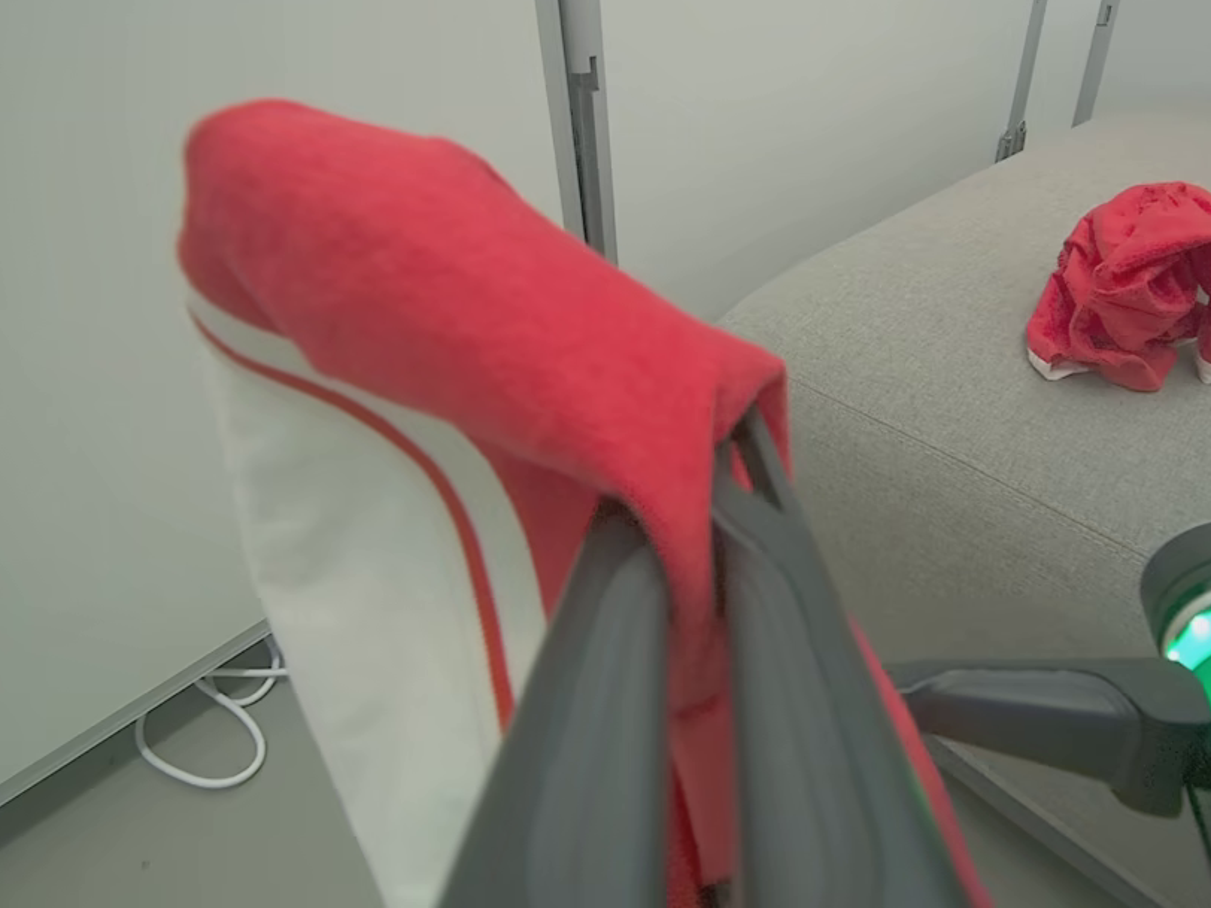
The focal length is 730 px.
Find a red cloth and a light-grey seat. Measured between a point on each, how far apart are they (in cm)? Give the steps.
Red cloth: pixel (1149, 254), depth ≈ 42.6 cm
Light-grey seat: pixel (1002, 485), depth ≈ 43.9 cm
Gap across the image ≈ 16.1 cm
Depth gap = 43.9 − 42.6 = 1.3 cm
Straight-line distance = √(gap across the image² + depth gap²) = √(16.1² + 1.3²) = 16.2 cm
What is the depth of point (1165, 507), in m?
0.400
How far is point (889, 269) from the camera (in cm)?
63.1
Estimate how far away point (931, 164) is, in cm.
133.0
